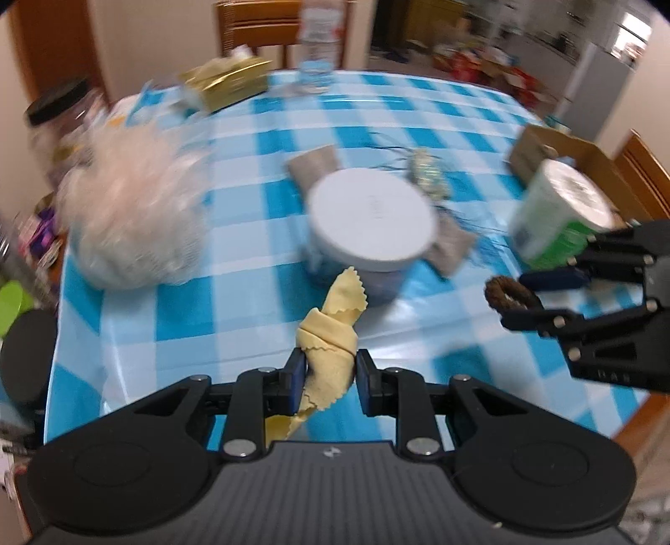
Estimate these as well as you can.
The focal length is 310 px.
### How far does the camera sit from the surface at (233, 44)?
Depth: 638mm.

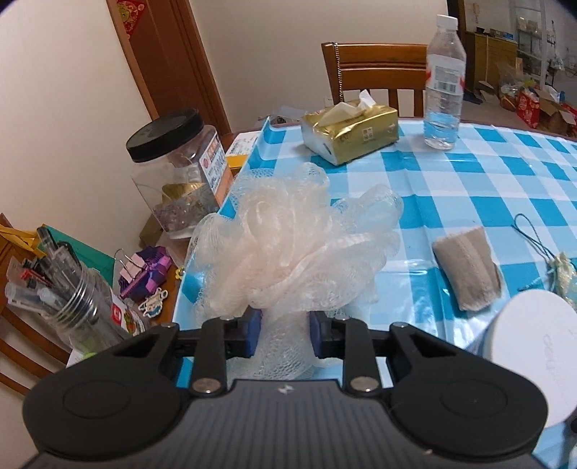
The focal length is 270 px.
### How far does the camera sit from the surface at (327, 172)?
Depth: 368mm.

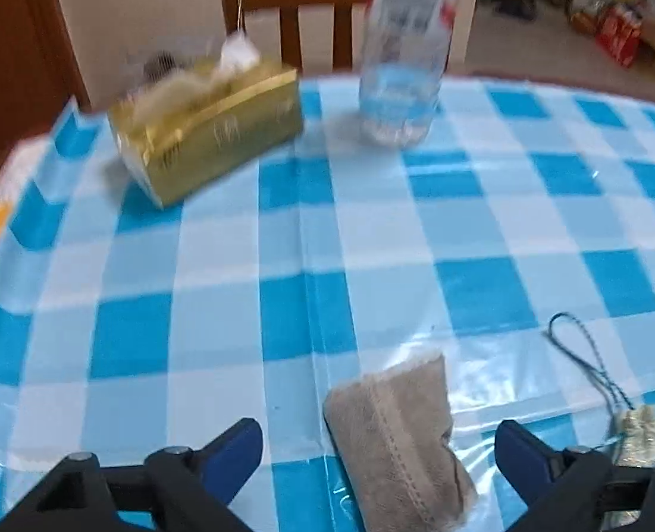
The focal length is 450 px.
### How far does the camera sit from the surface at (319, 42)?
Depth: 1767mm.

